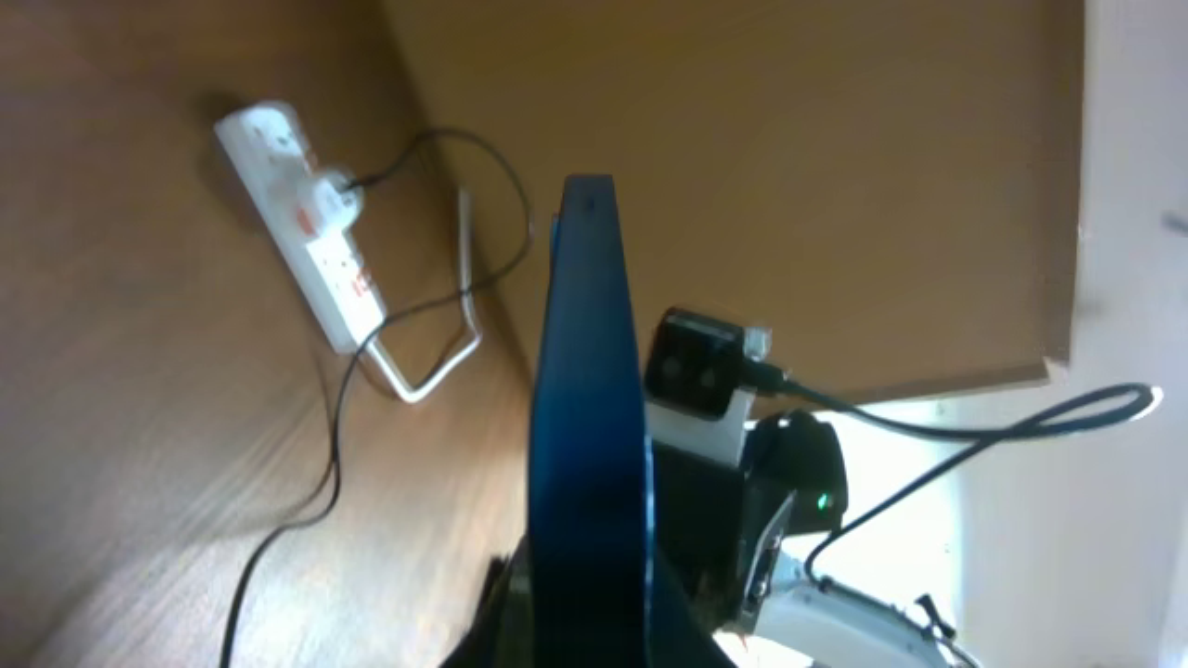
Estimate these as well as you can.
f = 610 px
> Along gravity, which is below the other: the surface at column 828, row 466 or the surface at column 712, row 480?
It's the surface at column 712, row 480.
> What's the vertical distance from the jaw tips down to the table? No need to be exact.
The tips are 31 cm up.
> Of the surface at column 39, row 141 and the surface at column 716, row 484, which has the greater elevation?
The surface at column 716, row 484 is higher.
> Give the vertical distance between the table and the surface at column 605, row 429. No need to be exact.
It's 32 cm up.
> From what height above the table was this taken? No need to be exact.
The camera is at 34 cm.
